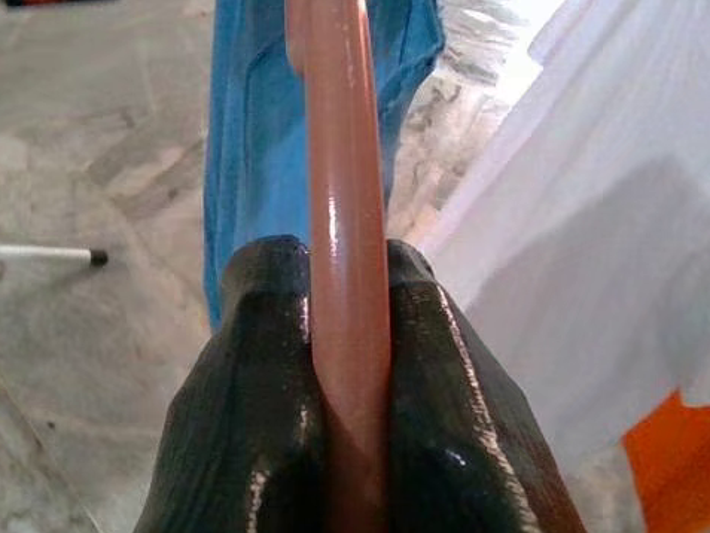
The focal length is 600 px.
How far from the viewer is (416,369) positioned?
6.3cm

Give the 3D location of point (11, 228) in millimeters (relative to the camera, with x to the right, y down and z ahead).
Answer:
(-614, -67, 1039)

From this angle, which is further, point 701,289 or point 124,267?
point 124,267

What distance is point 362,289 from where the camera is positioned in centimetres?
6.7

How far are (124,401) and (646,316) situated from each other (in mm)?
697

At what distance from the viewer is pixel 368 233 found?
70 millimetres

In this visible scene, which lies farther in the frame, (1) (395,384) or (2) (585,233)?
(2) (585,233)

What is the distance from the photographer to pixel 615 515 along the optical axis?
888 millimetres

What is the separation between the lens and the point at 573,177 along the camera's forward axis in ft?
2.439

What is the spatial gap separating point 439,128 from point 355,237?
54.46 inches

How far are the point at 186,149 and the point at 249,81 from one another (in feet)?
3.751

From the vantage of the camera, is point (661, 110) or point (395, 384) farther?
point (661, 110)

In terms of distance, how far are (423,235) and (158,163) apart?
1.805 feet

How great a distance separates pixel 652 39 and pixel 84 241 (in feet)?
2.978

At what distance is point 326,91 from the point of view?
76 mm

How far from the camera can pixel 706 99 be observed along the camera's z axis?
57.8 cm

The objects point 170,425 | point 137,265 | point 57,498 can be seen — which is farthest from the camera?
point 137,265

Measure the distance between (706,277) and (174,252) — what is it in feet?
2.645

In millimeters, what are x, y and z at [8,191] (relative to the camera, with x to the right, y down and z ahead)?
(-653, -141, 1094)

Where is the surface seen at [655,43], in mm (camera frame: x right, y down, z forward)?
(311, -231, 638)

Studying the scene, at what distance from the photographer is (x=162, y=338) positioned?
948mm

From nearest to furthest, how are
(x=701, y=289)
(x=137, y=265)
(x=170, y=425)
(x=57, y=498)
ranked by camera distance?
(x=170, y=425) < (x=701, y=289) < (x=57, y=498) < (x=137, y=265)

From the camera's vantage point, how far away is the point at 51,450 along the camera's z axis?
0.818m
